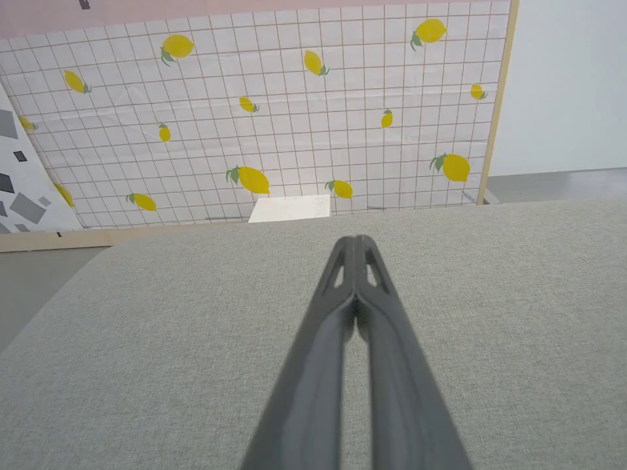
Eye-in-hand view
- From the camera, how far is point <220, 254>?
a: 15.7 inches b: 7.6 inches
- a
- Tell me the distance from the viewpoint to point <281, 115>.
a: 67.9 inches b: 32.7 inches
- b
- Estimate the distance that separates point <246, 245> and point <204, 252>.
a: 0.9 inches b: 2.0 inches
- b
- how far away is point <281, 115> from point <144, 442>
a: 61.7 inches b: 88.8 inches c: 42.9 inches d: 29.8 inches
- d
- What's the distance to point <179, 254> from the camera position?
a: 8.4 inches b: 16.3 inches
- b
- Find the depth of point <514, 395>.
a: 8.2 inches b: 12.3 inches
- a
